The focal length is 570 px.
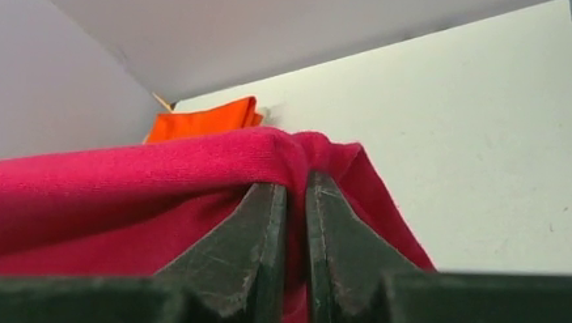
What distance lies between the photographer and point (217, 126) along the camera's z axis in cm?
99.5

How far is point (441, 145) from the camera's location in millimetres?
790

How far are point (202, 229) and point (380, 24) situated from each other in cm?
86.5

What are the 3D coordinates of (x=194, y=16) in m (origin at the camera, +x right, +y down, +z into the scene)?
(-0.168, -0.268, 1.033)

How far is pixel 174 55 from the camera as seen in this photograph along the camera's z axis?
3.740 ft

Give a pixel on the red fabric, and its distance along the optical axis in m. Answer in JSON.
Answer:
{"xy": [17, 202], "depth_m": 0.155}

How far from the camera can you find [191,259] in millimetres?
86

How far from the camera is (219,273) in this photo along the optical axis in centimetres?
8.0

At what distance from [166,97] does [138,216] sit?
3.746 ft

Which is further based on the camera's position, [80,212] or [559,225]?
[559,225]

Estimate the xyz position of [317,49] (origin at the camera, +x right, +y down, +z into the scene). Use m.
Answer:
(0.058, -0.209, 1.039)

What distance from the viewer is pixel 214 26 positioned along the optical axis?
104.8 cm

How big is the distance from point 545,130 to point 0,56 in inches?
35.59

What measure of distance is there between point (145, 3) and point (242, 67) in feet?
0.727

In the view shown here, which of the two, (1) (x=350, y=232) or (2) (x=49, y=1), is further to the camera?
(2) (x=49, y=1)

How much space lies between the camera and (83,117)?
1144 mm

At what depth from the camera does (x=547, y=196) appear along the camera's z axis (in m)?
0.657
